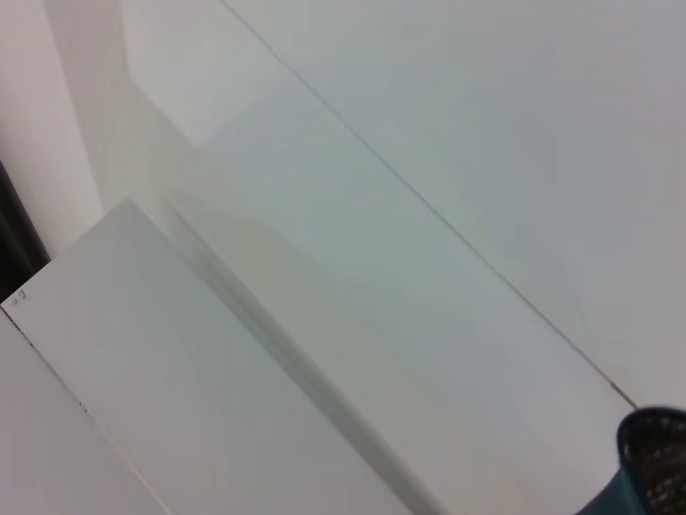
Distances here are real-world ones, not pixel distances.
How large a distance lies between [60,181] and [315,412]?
1032 mm

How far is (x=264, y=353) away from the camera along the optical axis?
4.325 feet

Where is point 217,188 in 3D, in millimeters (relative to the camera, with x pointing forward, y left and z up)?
(1069, 200, 110)

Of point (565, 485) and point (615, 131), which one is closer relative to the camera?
point (615, 131)

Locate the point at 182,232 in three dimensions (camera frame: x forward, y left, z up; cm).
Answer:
(133.0, 31.6, 4.9)

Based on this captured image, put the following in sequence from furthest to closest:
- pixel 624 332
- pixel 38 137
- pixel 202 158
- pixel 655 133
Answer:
1. pixel 38 137
2. pixel 202 158
3. pixel 624 332
4. pixel 655 133

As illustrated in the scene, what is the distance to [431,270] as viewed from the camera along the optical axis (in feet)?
2.435

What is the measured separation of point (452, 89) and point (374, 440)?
80.3 centimetres

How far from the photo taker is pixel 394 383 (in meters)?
1.002

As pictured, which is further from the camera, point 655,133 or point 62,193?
point 62,193

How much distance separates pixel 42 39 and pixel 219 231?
0.515 meters

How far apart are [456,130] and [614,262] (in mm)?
170

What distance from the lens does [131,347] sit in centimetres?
135.3

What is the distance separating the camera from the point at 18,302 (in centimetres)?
139.4

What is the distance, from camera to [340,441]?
49.65 inches

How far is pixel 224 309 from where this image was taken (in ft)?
4.405

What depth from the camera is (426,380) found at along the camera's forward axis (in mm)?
917

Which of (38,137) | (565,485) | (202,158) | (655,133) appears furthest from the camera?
(38,137)

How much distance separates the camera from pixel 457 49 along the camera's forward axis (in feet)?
1.732

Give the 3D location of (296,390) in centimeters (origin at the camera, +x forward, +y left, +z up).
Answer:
(129.7, 8.9, -25.6)

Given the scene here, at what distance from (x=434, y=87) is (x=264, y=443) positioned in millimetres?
894

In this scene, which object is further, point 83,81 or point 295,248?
point 83,81

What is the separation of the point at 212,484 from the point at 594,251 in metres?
0.958
